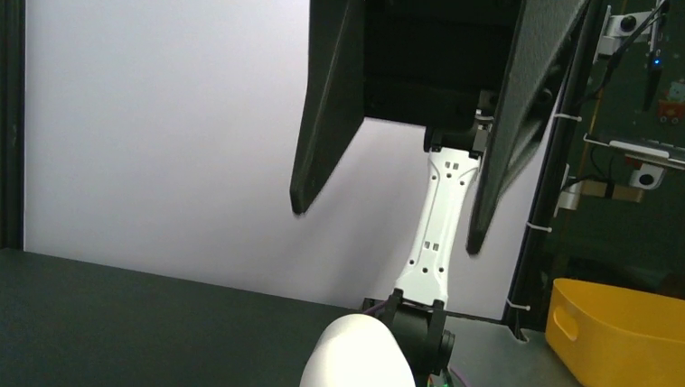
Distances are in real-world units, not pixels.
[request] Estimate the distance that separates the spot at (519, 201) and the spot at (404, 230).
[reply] About 22.5 centimetres
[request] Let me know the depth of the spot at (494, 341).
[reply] About 68.9 centimetres
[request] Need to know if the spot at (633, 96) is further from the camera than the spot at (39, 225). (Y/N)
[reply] N
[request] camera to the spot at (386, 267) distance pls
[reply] About 75.3 centimetres
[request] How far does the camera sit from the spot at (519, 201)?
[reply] About 73.5 centimetres
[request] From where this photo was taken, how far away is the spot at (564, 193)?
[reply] About 70.2 centimetres
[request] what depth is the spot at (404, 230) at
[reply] About 74.3 centimetres
